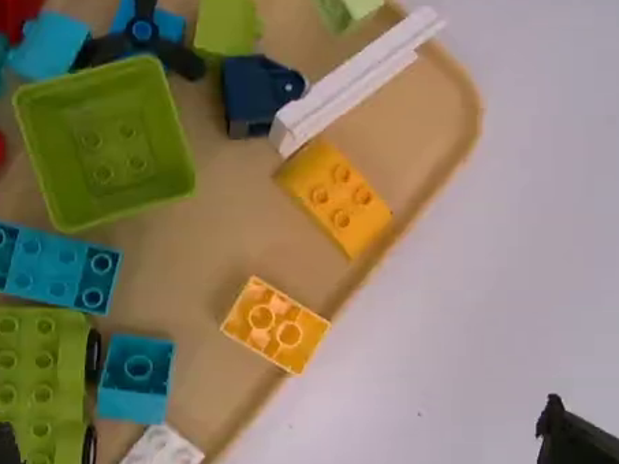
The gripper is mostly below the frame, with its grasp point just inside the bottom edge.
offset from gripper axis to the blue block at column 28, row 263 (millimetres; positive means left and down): (116, 40)
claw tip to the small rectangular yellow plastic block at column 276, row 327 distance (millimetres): 173
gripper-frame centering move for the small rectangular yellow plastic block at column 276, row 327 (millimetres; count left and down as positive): (1, 79)
